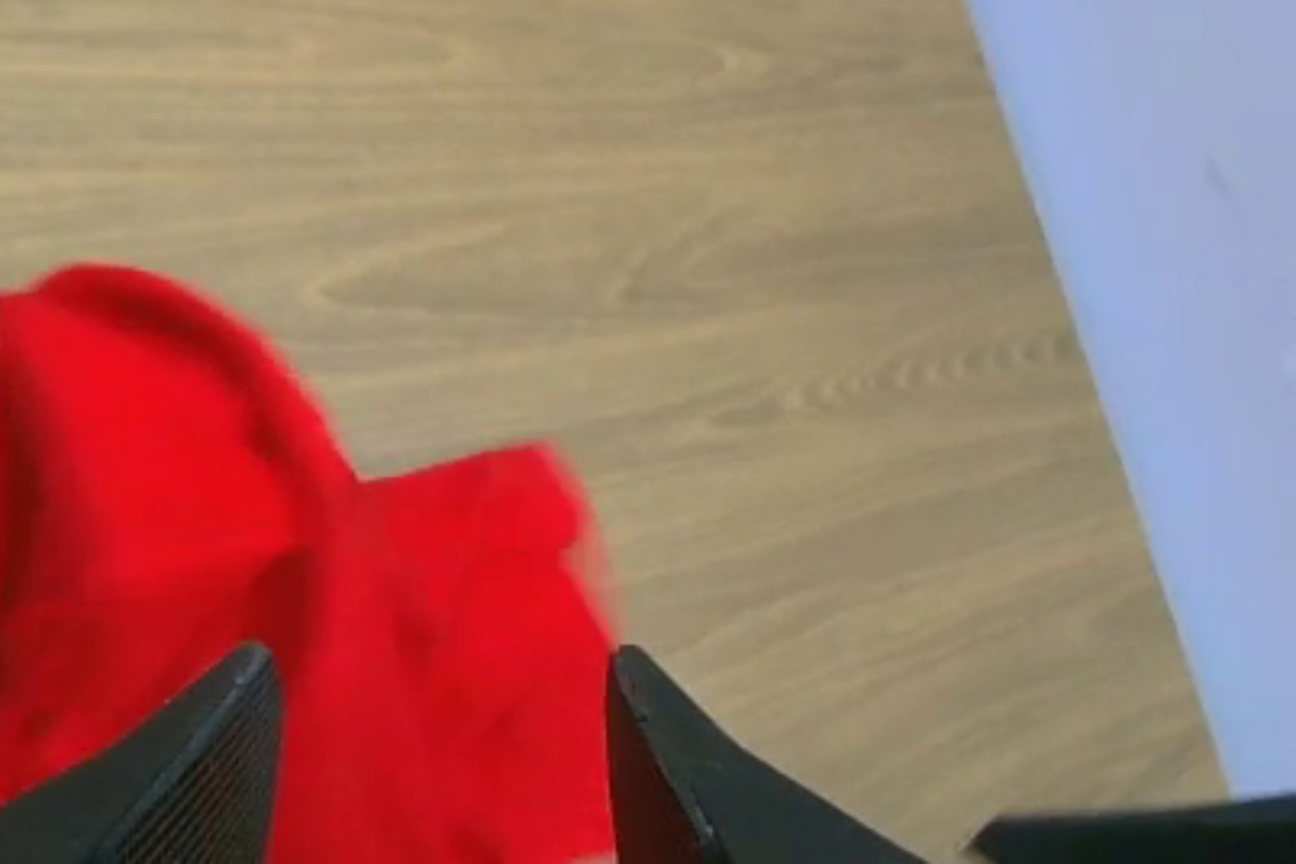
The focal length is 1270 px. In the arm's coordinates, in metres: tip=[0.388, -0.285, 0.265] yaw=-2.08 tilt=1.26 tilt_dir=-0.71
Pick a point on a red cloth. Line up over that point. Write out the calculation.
Red cloth: pixel (82, 494)
Spot straight below the gripper: (4, 831)
Offset right in the picture ≈ -0.001 m
Offset up in the picture ≈ 0.080 m
Picture right, in the arm's axes = (cos(yaw), sin(yaw)) = (cos(-2.08), sin(-2.08)) = (-0.487, -0.873)
Picture up, in the arm's axes = (-sin(yaw), cos(yaw)) = (0.873, -0.487)
Move = offset right * picture right + offset up * picture up = -0.001 * (-0.487, -0.873) + 0.080 * (0.873, -0.487) = (0.070, -0.038) m
New position = tip + move = (0.388, -0.285) + (0.070, -0.038) = (0.458, -0.323) m
Length of the move = sqrt(0.070^2 + (-0.038)^2) = 0.080 m
Lined up to begin with (within 0.02 m)? 0.080 >= 0.02, so no
